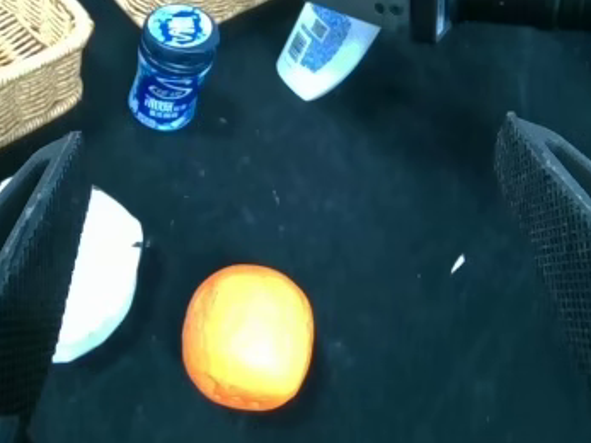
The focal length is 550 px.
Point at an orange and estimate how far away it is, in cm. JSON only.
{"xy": [249, 331], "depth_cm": 27.3}
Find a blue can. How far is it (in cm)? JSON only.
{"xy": [181, 38], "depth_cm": 34.5}
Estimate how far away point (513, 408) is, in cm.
36.3
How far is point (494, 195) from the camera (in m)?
0.47
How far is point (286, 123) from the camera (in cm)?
44.3
